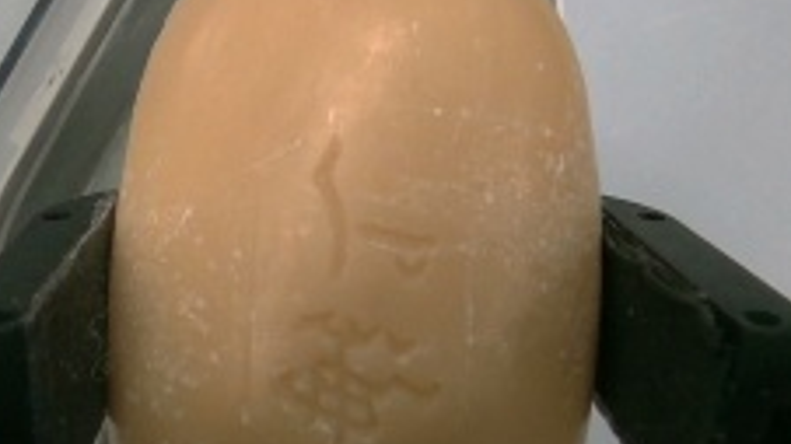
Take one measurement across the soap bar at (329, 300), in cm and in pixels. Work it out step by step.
Physical span ~ 5.8 cm
Endpoints: (113, 300), (596, 300)
Span in the image = 596 - 113 = 483 px
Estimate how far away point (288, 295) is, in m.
0.079
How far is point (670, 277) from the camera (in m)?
0.083
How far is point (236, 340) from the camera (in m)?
0.080
